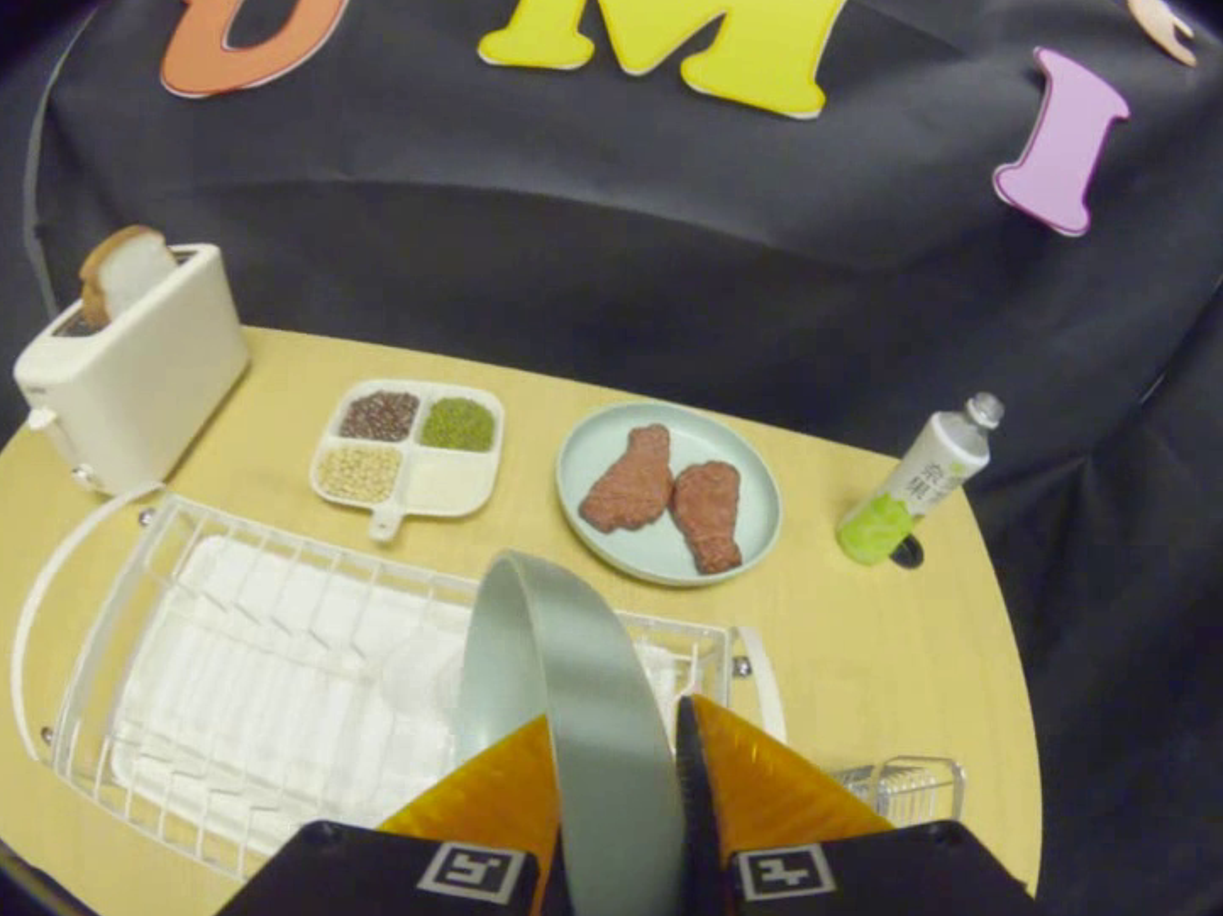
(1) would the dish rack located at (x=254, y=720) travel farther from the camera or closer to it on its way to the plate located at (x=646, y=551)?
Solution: farther
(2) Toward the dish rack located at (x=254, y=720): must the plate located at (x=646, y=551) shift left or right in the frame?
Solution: left
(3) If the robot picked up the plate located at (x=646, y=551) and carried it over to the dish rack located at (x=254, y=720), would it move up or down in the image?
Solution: down
